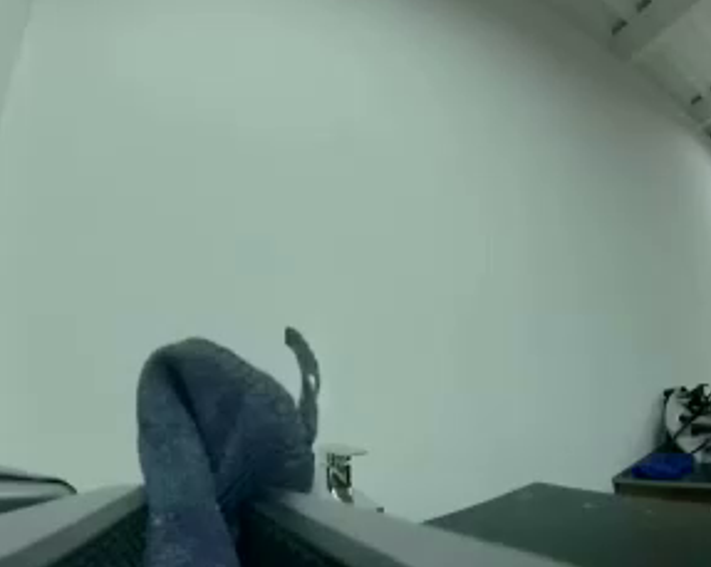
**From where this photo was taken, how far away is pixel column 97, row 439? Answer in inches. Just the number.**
16.6

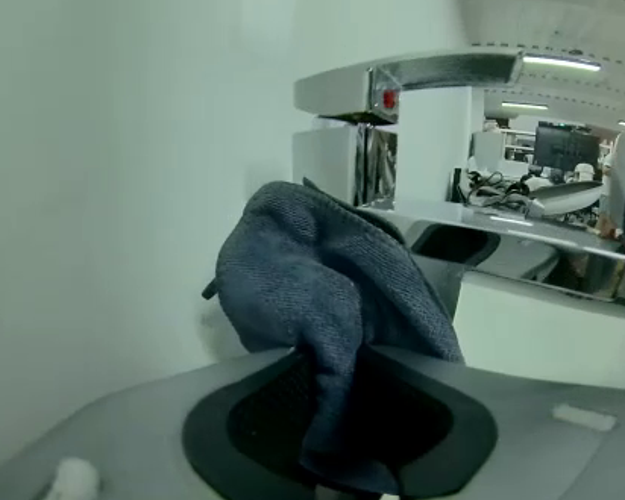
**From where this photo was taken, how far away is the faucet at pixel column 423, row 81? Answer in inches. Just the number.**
2.9

